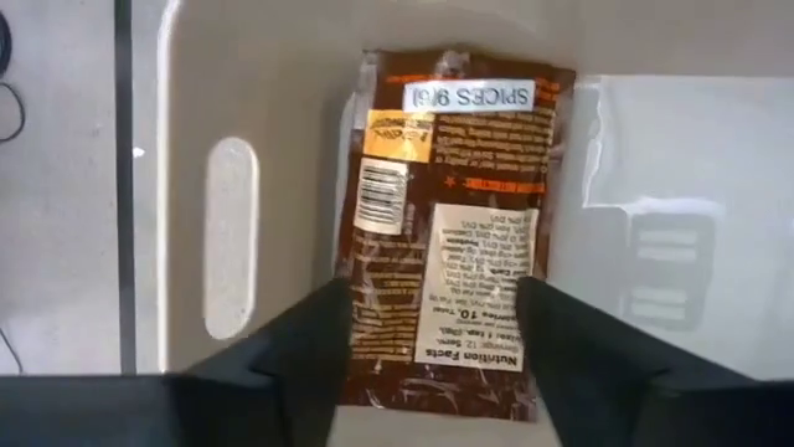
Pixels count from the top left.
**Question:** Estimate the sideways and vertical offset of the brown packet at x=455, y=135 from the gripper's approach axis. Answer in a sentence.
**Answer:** The alignment correction needed for the brown packet at x=455, y=135 in the end effector's frame is 0.007 m to the right and 0.040 m up.

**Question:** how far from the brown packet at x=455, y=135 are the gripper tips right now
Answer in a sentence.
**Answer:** The separation between the fingertips and the brown packet at x=455, y=135 measures 0.049 m.

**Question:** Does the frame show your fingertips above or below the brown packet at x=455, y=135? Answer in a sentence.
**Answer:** In the frame, the fingertips are below the brown packet at x=455, y=135.

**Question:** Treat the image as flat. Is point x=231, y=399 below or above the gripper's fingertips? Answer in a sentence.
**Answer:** Point x=231, y=399 appears below the gripper's fingertips in the image.

